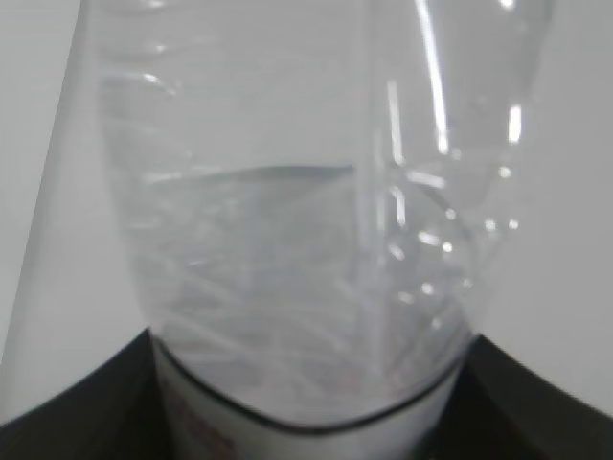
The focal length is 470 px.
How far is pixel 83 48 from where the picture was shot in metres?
0.481

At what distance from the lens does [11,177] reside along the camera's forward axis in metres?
0.436

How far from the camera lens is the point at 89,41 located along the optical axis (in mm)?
489

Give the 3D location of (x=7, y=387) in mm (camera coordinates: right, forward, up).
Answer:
(-264, 414, -153)

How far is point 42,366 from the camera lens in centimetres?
42.4

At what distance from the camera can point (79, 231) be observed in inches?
17.56

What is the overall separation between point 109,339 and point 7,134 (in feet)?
0.705

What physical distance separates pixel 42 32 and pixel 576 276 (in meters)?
0.528

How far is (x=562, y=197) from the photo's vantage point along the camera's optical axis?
1.262 feet

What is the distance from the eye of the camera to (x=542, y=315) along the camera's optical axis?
365mm

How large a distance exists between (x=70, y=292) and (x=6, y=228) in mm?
81

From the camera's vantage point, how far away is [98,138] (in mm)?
468

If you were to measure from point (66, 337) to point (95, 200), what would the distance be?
0.128 meters

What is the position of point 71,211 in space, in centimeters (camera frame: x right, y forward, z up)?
(-22.5, 44.8, 0.1)
